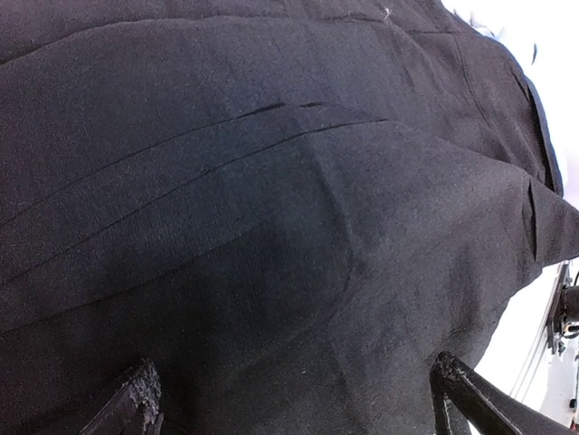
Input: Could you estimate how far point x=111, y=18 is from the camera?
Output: 10.3cm
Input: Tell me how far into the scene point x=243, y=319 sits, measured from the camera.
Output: 11.1cm
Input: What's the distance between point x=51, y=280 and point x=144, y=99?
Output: 7.1cm
